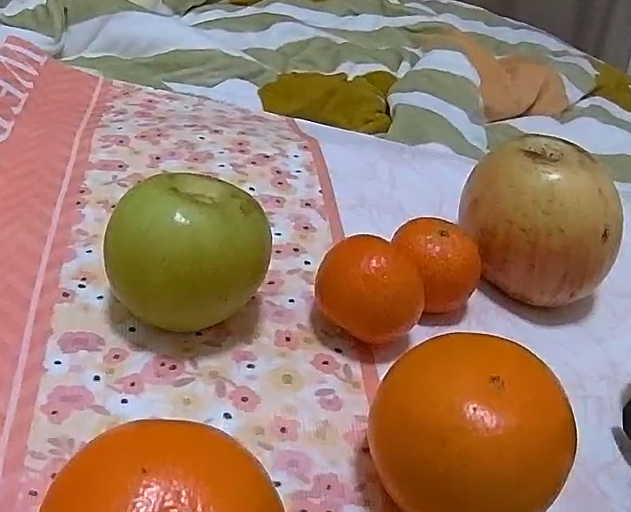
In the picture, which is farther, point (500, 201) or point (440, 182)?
point (440, 182)

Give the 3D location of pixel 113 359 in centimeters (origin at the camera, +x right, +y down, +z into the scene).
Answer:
(-6.3, 3.2, 20.1)

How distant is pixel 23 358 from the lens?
0.193m

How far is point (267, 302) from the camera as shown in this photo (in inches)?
9.34

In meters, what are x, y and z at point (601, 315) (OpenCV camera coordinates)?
(0.130, 0.021, 0.282)

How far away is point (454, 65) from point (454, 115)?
5.09 inches

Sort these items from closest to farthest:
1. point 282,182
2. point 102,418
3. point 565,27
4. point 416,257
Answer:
point 102,418
point 416,257
point 282,182
point 565,27

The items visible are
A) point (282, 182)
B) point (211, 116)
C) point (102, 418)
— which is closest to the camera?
point (102, 418)

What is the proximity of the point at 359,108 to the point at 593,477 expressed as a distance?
57.8 centimetres

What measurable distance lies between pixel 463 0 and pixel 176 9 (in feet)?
2.569

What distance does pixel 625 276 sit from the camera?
0.312 metres

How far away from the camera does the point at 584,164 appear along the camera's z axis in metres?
0.255

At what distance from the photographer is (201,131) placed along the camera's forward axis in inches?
12.86

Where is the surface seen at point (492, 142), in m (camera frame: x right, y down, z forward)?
(0.231, -0.150, 0.834)

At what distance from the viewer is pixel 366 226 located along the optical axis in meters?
0.287

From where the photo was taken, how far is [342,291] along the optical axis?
21.5 cm

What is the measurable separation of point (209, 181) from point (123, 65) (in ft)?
1.964

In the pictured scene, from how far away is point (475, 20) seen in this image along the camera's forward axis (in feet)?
4.026

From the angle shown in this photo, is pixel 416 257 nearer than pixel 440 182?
Yes

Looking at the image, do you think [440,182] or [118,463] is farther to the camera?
[440,182]

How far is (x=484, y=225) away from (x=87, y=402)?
16.4cm

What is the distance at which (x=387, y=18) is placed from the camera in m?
1.060

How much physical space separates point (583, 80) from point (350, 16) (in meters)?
0.405
